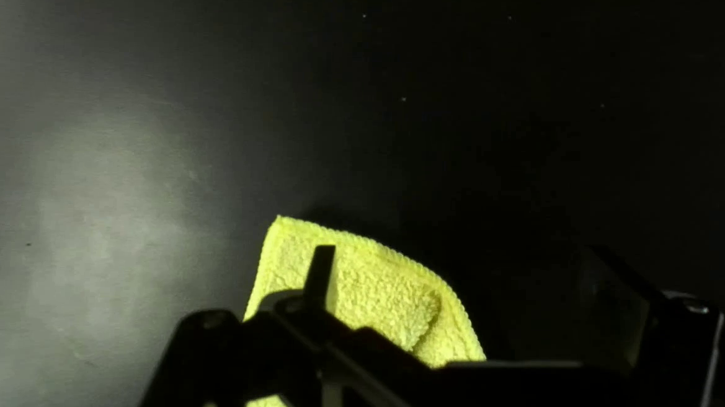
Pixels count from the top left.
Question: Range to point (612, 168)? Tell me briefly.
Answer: 179 mm, roughly.

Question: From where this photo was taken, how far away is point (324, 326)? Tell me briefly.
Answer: Approximately 106 mm.

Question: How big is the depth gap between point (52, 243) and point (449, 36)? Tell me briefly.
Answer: Point (52, 243) is farther by 34 mm.

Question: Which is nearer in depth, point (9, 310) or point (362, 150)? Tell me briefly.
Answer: Point (362, 150) is nearer the lens.

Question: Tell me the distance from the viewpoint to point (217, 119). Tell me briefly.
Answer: It's about 194 mm away.

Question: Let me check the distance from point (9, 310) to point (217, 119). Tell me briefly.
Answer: Somewhere around 138 mm.

